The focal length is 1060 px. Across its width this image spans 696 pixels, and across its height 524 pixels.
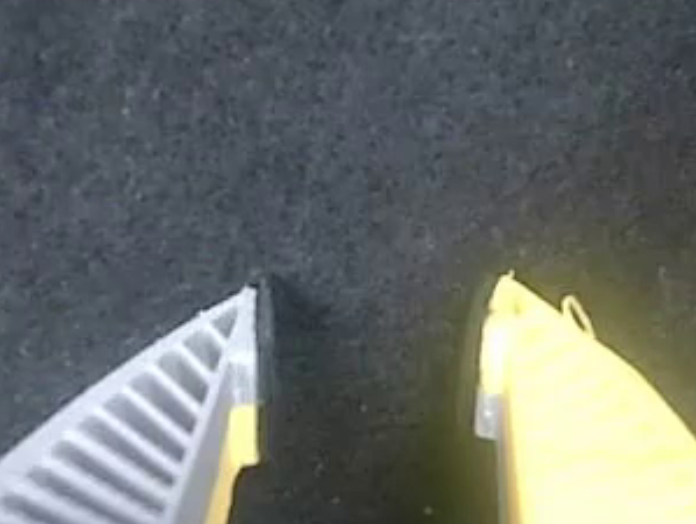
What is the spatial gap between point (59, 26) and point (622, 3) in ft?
0.231

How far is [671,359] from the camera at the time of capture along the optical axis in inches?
5.61

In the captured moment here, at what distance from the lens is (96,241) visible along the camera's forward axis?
135 mm

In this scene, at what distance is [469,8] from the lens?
0.131 m

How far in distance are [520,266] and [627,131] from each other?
0.88 inches

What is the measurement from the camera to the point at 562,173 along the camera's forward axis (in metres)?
0.136

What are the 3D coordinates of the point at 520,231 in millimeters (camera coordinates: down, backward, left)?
(-4, -138, -22)

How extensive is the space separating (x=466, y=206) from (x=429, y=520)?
1.70 inches

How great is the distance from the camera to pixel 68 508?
0.087m

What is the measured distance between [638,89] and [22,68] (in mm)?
78

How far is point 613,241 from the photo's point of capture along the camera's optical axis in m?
0.139

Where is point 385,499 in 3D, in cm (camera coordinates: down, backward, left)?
(3.2, -14.5, -0.5)

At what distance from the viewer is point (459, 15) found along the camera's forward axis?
0.431ft

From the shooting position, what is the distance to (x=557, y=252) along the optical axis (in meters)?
0.138

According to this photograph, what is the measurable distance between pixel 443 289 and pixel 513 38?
0.111 ft

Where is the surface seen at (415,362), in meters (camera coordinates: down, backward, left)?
(0.013, -0.141, -0.009)

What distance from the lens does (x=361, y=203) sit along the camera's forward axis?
0.136m
